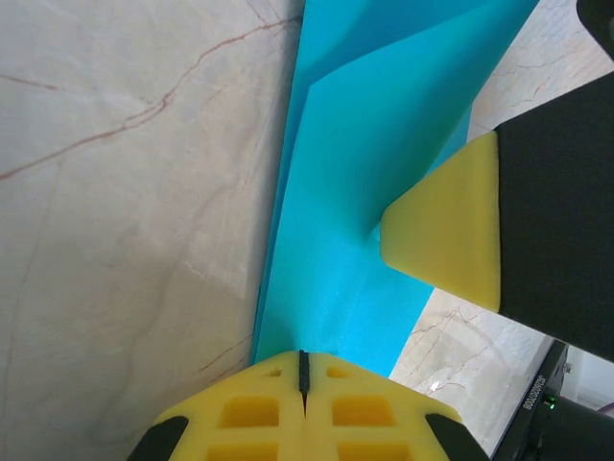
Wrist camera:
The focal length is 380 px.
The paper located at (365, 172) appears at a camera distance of one hundred millimetres.
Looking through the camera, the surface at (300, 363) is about eighty-two millimetres away.
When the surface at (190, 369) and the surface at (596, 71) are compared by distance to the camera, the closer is the surface at (190, 369).
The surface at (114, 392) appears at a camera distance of sixty-four millimetres.
